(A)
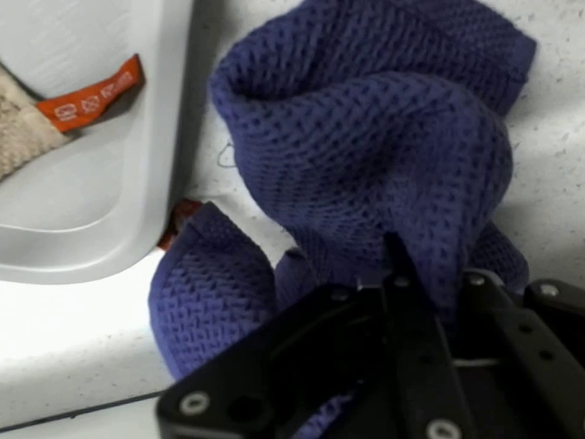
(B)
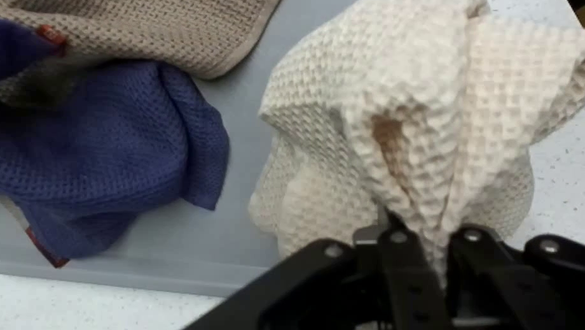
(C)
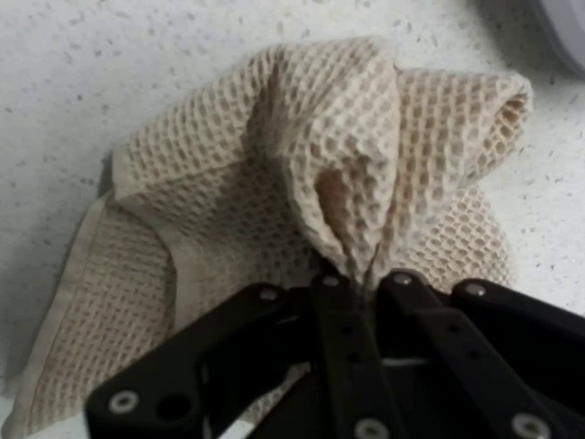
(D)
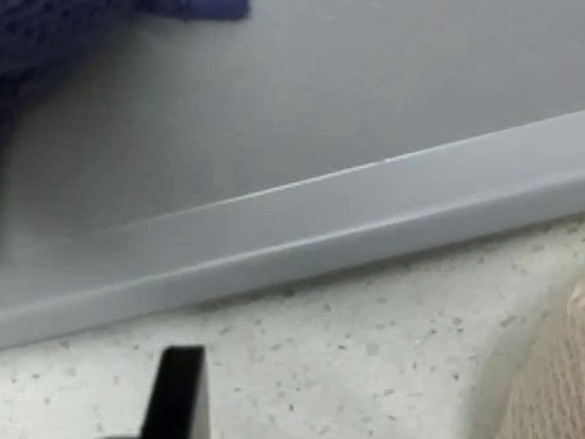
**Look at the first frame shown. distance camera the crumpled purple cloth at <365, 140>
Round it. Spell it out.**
five inches

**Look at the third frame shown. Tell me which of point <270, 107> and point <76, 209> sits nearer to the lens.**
point <270, 107>

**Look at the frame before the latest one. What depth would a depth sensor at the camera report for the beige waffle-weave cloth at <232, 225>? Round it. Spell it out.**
six inches

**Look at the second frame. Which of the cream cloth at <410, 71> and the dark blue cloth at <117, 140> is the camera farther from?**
the dark blue cloth

